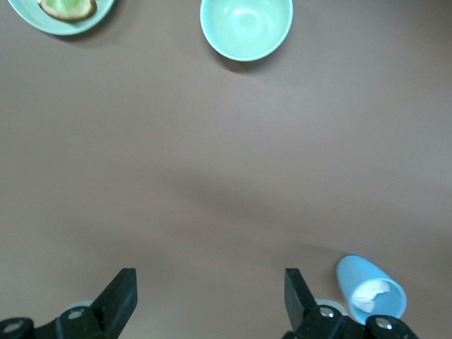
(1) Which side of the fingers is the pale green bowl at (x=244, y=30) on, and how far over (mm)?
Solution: Right 35mm
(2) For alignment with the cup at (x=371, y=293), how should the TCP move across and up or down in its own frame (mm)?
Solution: Right 248mm and down 164mm
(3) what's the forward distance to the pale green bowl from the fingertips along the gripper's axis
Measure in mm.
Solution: 297mm
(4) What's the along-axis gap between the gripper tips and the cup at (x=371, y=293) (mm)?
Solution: 275mm
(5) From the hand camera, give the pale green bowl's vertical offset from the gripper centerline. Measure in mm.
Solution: Up 266mm
